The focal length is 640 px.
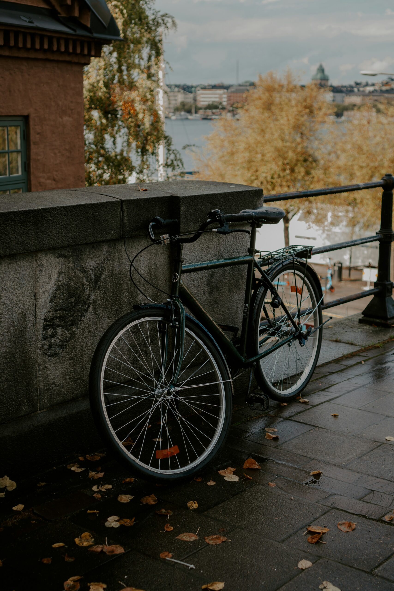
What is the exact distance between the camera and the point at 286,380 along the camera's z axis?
4.70m

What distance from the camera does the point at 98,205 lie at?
339 centimetres

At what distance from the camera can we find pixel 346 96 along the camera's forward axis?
259 ft

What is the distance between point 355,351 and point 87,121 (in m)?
25.0

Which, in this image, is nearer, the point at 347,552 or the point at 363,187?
the point at 347,552

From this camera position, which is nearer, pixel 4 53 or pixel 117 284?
pixel 117 284

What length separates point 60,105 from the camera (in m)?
11.9

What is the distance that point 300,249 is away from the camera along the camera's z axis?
175 inches

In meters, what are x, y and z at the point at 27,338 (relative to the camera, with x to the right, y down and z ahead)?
(-0.85, 0.22, 3.21)

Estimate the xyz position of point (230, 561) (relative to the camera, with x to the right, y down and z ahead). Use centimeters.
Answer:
(14, 106, 256)

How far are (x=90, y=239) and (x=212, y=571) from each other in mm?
1767

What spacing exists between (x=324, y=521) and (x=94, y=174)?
26.2 m

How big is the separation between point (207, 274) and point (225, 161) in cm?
4044

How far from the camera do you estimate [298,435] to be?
3.86 metres

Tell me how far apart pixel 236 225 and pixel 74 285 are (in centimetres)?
133

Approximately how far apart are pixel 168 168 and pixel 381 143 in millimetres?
17095

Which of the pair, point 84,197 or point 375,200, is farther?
point 375,200

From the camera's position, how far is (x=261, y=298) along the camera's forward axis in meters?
4.02

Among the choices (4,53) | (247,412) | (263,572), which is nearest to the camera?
(263,572)

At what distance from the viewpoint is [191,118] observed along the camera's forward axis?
76.2 meters

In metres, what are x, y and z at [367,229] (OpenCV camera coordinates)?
(11.31, -4.37, 42.34)

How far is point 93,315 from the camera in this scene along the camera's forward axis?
3527 mm

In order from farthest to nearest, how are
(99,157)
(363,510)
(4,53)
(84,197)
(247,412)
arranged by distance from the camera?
1. (99,157)
2. (4,53)
3. (247,412)
4. (84,197)
5. (363,510)
